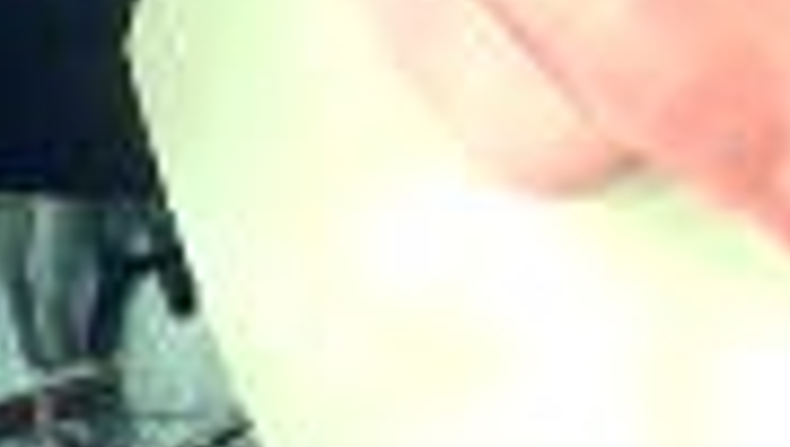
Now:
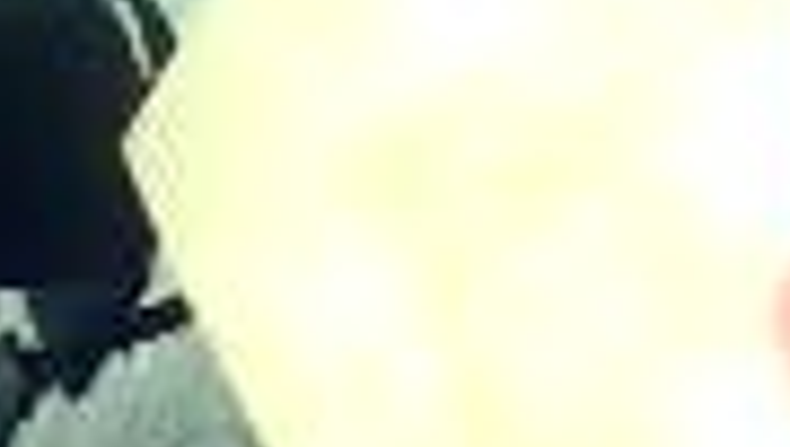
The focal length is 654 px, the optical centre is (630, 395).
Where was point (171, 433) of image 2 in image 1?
hidden
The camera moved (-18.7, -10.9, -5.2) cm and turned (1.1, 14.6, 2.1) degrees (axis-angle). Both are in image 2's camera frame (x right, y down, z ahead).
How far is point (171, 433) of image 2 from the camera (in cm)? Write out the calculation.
Same point in image 1: hidden, so can't triangulate
Estimated depth ≈ 156.1 cm
